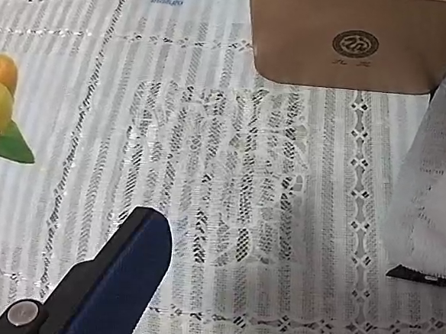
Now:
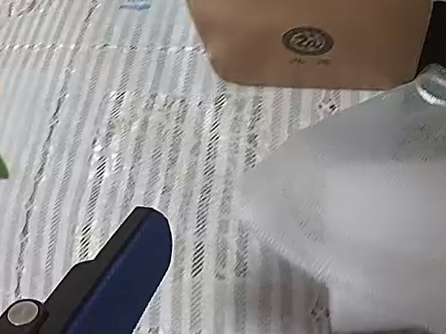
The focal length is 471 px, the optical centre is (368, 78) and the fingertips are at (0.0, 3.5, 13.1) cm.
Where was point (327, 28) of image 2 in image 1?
[376, 33]
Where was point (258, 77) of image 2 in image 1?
[297, 75]
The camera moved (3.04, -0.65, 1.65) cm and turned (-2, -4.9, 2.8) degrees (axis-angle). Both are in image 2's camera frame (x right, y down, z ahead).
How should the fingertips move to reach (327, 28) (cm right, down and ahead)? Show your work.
Match in image 1: (376, 33)
Lens distortion: small
Without the rotation = (376, 33) rotated by (2, 4.9, -2.8) degrees = (414, 15)
Parallax in x = 414 − 327 = 87 px
Pixels from centre = 414 − 368 = 46 px
Depth = (focal length × move right − pixels from centre × move ahead) ÷ parallax = (471 × 3.04 − 46 × 1.65) ÷ 87 = (1431.84 − 75.9) ÷ 87 = 1355.94 ÷ 87 = 15.6 cm
Right of the camera = (x − centre x) × depth ÷ focal length = (327 − 368) × 15.6 ÷ 471 = -1.4 cm
Down from the camera = (y − centre y) × depth ÷ focal length = (28 − 78) × 15.6 ÷ 471 = -1.7 cm
From the fingertips = (right, down, depth) − fingertips = (-1.4, -1.7, 15.6) − (0.0, 3.5, 13.1) = (-1.4, -5.2, 2.5) cm
Is that point where the fingertips would close? no
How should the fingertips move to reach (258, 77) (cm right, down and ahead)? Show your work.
Match in image 1: (297, 75)
Lens distortion: small
Without the rotation = (297, 75) rotated by (2, 4.9, -2.8) degrees = (337, 61)
Parallax in x = 337 − 258 = 79 px
Pixels from centre = 337 − 368 = -31 px
Depth = (focal length × move right − pixels from centre × move ahead) ÷ parallax = (471 × 3.04 − (-31) × 1.65) ÷ 79 = (1431.84 − (-51.15)) ÷ 79 = 1482.99 ÷ 79 = 18.8 cm
Right of the camera = (x − centre x) × depth ÷ focal length = (258 − 368) × 18.8 ÷ 471 = -4.4 cm
Down from the camera = (y − centre y) × depth ÷ focal length = (77 − 78) × 18.8 ÷ 471 = 0.0 cm
From the fingertips = (right, down, depth) − fingertips = (-4.4, 0.0, 18.8) − (0.0, 3.5, 13.1) = (-4.4, -3.5, 5.7) cm
Is that point where the fingertips would close? no
